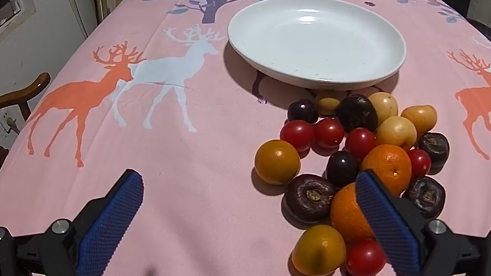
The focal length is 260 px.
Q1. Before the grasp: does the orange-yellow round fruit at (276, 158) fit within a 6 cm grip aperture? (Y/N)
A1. Y

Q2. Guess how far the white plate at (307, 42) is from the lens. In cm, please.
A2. 37.3

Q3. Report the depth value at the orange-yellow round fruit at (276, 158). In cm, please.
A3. 20.2

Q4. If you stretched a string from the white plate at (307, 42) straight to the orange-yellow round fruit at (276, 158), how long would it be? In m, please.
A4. 0.226

